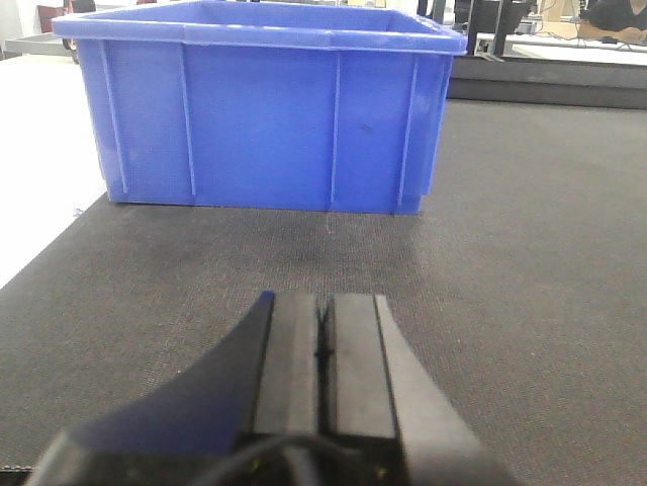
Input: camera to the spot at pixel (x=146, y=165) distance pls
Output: 48.8 cm.
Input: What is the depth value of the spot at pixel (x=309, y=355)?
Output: About 9.2 cm.
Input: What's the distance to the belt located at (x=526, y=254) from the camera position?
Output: Around 44.8 cm.
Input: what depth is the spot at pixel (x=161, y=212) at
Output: 49.9 cm from the camera.
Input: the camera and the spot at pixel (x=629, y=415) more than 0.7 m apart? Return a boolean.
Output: false
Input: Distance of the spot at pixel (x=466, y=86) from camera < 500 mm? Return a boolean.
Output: false
